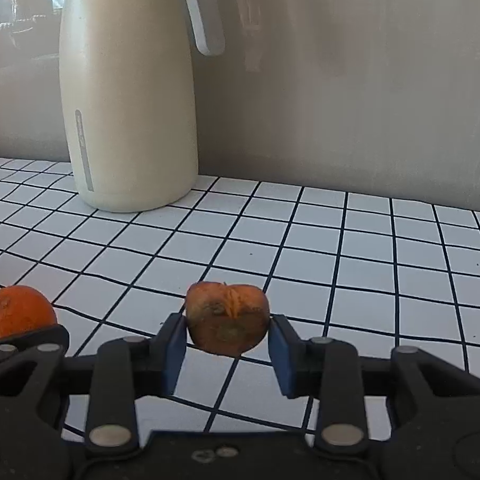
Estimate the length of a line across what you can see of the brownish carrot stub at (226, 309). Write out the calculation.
Physical span ~ 2.6 cm
Edges: (223, 355), (228, 285)
Span in the image = sqrt((228 - 223)**2 + (355 - 285)**2) = 70 px
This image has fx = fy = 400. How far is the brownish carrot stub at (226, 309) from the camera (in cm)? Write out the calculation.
Distance from the camera = focal length * physical span / span in the image = 400 * 2.6 / 70 = 14.9 cm
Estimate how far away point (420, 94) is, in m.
0.35
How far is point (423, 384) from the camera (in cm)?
7.1
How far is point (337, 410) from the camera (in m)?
0.07
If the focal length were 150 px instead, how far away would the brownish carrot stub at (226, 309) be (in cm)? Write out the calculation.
Distance from the camera = focal length * physical span / span in the image = 150 * 2.6 / 70 = 5.6 cm
